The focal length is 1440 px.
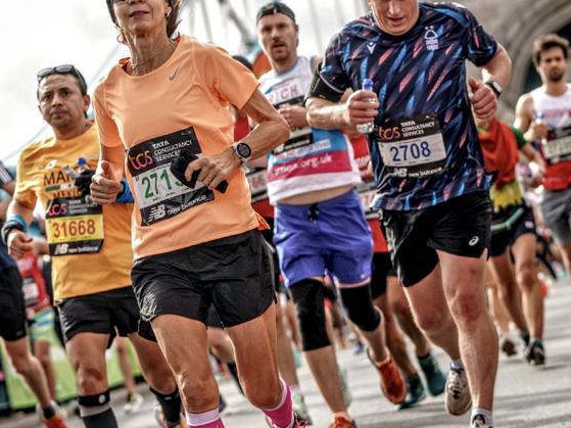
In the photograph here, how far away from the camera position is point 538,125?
394 inches

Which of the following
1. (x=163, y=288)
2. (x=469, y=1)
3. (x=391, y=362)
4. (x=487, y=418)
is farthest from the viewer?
(x=469, y=1)

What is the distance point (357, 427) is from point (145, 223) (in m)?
2.71

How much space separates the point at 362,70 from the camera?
5.71m

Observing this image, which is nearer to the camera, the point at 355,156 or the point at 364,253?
the point at 364,253

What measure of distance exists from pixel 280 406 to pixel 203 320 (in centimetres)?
42

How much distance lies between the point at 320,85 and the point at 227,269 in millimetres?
1452

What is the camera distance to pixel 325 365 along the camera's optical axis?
6.82 m

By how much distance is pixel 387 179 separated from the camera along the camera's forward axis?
18.7 ft

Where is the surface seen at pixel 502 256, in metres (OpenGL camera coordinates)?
(1.40, -0.28, -9.37)

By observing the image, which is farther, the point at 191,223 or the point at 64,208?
the point at 64,208

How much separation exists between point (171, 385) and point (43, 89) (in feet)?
5.05

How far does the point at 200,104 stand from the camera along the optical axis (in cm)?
474

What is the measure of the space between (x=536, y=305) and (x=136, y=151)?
5077 millimetres

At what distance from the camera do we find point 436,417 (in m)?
7.41

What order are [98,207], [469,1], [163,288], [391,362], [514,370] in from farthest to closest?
[469,1]
[514,370]
[391,362]
[98,207]
[163,288]

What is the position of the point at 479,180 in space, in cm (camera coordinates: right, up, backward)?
(76, 13, -564)

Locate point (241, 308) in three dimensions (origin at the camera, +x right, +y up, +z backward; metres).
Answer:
(-0.14, -0.30, -4.61)

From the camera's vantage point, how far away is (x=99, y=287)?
6.47 meters

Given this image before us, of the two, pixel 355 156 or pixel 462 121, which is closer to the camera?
pixel 462 121

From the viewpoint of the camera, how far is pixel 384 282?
8387mm

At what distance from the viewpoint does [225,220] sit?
182 inches

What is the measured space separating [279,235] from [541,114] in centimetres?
355
